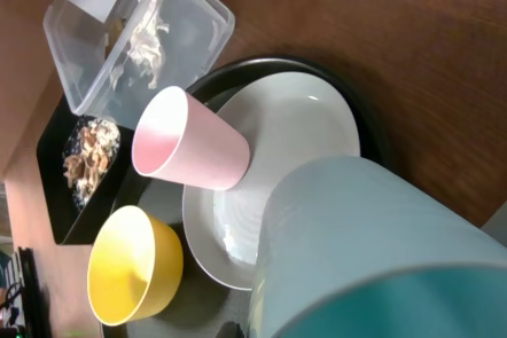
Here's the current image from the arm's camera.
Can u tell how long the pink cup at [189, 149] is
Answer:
about 10.2 centimeters
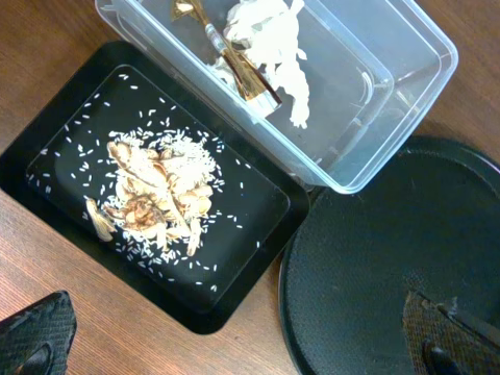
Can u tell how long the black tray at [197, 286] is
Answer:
about 28.0 centimeters
